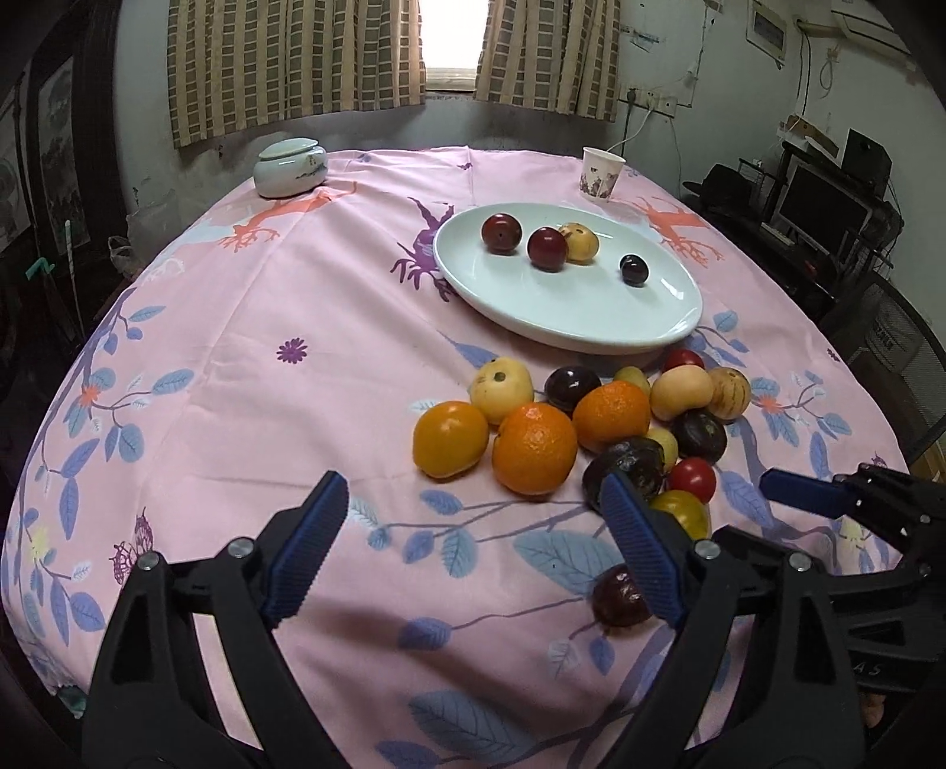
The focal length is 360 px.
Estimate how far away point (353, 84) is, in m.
0.737
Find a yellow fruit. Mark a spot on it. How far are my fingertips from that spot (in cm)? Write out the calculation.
Where the fingertips would meet: pixel (472, 470), depth: about 13.1 cm
Yellow fruit: pixel (451, 433), depth: about 17.6 cm
Forward = object depth - fingertip depth = 17.6 - 13.1 = 4.5 cm
Right of the fingertips: about -1.0 cm
Down from the fingertips: about -0.6 cm
Total distance = sqrt(forward^2 + right^2 + down^2) = sqrt(4.5^2 + (-1.0)^2 + (-0.6)^2) = 4.6 cm
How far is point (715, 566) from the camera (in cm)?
6.1
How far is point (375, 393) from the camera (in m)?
0.226
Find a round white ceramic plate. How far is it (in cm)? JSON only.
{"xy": [583, 308], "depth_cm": 29.8}
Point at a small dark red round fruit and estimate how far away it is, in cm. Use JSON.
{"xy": [501, 230], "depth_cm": 33.1}
